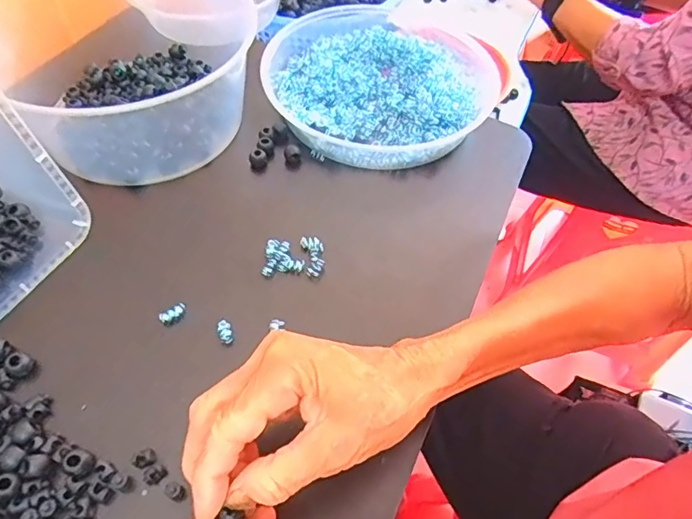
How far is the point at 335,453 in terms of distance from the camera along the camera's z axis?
0.737 ft

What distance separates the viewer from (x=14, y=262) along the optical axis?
351 millimetres

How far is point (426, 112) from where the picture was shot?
456 millimetres

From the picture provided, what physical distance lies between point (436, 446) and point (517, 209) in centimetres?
109.3

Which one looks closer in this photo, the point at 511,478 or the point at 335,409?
the point at 335,409

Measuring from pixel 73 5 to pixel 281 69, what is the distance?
24.7cm

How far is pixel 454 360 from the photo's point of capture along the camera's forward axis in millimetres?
255

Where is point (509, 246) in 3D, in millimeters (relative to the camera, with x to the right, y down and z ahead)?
(453, -35, 1328)

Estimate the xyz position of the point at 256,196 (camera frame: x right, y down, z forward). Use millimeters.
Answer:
(-83, -58, 444)

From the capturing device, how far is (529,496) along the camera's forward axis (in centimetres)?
47.6

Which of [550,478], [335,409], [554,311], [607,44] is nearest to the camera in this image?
[335,409]

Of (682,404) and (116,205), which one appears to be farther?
(682,404)

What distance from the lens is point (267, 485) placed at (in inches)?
8.64

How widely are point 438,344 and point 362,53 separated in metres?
0.366

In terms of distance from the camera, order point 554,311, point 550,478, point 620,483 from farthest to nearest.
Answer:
1. point 550,478
2. point 620,483
3. point 554,311

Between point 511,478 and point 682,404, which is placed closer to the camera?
point 511,478

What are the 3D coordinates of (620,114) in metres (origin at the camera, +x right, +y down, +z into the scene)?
(0.435, -0.229, 0.762)

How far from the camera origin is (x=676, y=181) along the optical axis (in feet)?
2.322

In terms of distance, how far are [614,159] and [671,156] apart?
0.236 ft

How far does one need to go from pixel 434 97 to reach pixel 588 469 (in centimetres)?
38.7

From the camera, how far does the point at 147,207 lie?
0.419m

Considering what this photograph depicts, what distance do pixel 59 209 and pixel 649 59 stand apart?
71.1 centimetres

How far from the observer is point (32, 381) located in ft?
1.073
